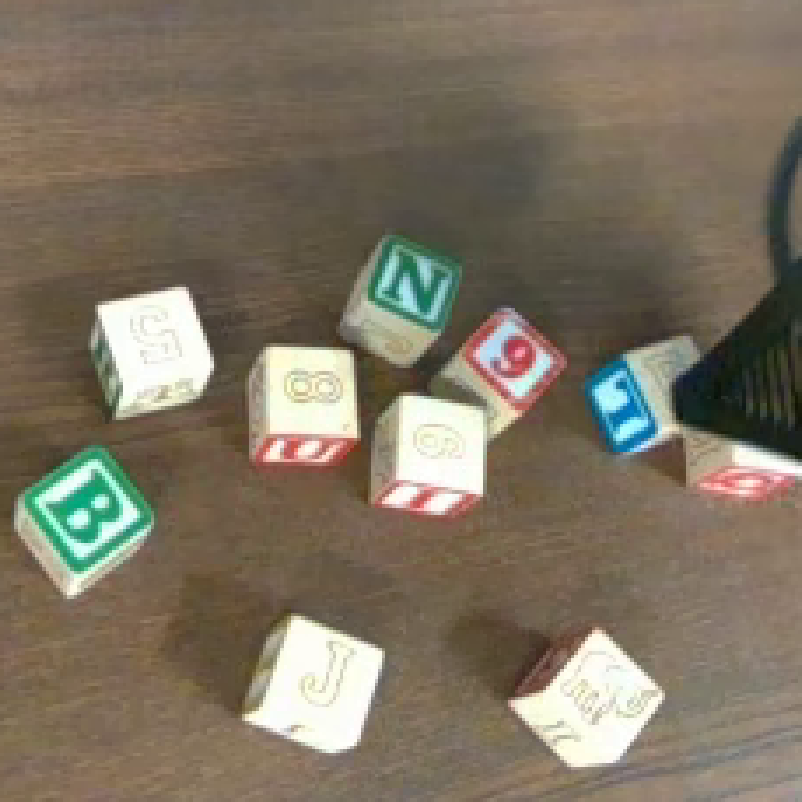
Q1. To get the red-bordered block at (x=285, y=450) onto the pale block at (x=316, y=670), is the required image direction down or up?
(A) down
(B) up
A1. A

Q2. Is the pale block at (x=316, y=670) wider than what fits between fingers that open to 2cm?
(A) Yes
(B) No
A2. A

